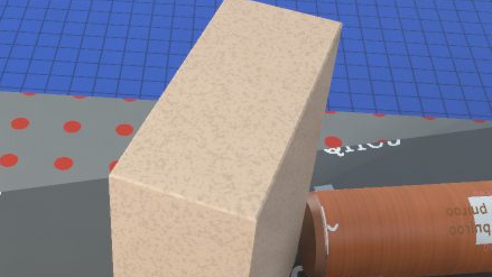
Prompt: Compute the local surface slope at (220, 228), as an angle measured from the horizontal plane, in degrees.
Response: 90 deg

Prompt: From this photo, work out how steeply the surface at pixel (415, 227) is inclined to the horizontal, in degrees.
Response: 35 deg

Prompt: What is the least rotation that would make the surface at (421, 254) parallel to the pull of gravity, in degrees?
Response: 22 deg

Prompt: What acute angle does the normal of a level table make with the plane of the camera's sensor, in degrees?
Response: 43 deg

